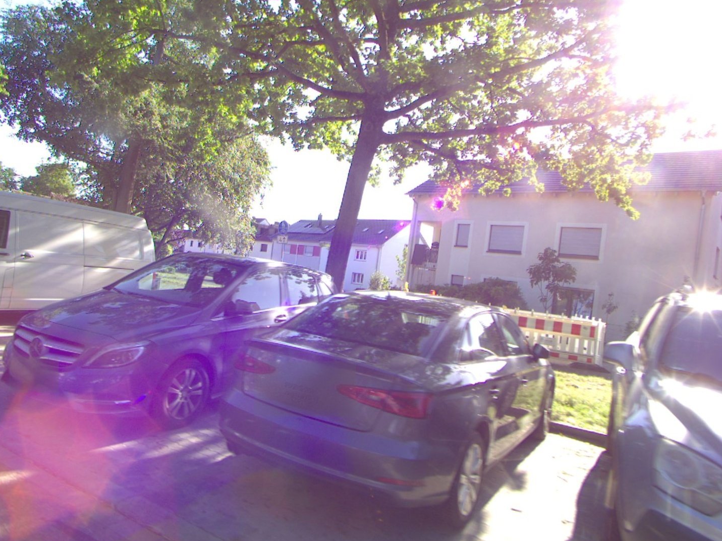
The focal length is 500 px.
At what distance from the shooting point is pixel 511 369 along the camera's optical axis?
4006 mm

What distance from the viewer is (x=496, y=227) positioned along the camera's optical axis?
91.2ft

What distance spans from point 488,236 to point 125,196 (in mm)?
19414

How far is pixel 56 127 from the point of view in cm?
2341

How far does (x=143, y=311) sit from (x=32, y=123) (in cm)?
2227

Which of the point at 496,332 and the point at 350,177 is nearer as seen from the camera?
the point at 496,332

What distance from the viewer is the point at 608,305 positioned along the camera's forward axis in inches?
945

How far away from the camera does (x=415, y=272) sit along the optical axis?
30728 mm

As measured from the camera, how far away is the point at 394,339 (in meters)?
3.32

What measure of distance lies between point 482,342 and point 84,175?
40023 mm

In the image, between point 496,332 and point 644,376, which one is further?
point 496,332

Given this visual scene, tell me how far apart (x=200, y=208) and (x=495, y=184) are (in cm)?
1956

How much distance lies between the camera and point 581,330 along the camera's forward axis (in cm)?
1220

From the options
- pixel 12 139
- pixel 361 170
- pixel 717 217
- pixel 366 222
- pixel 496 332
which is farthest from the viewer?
pixel 366 222

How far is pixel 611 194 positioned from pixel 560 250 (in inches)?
542

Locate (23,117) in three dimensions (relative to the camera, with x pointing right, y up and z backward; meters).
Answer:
(-15.39, 6.74, -21.86)

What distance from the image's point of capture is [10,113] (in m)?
21.3

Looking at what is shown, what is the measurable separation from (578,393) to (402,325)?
241 inches

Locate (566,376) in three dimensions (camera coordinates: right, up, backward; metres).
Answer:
(4.03, -2.01, -10.06)

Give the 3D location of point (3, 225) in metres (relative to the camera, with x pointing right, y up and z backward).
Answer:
(-5.80, 0.71, -7.73)

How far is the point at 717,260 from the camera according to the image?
89.1ft

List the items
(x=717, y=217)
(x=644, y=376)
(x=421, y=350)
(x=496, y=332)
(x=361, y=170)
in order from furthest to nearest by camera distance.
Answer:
(x=717, y=217) → (x=361, y=170) → (x=496, y=332) → (x=644, y=376) → (x=421, y=350)

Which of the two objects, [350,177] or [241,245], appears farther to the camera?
[241,245]
